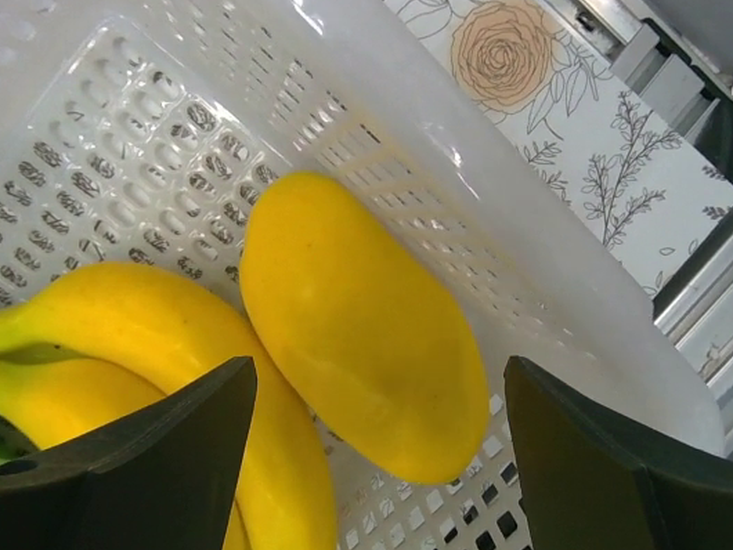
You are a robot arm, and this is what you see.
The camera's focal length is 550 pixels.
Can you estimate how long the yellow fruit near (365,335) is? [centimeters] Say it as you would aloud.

Eleven centimetres.

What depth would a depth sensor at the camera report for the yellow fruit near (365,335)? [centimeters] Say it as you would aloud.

Seventeen centimetres.

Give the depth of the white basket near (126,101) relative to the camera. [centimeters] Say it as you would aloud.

Nineteen centimetres.

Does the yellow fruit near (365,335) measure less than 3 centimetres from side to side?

No.

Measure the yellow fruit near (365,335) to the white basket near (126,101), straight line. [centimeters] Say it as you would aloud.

Twelve centimetres.

